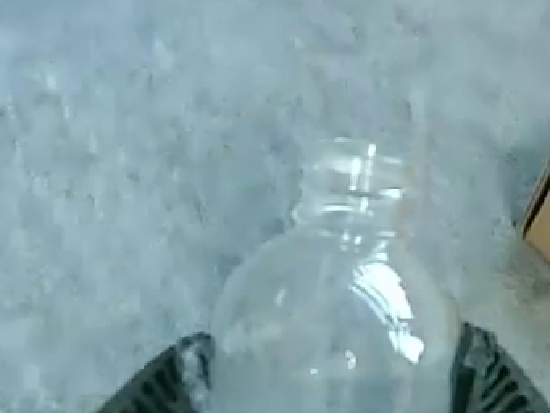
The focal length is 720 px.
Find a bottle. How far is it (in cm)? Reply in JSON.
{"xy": [334, 328], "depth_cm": 12.5}
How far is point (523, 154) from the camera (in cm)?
26.5
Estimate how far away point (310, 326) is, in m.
0.124
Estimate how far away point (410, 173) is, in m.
0.254
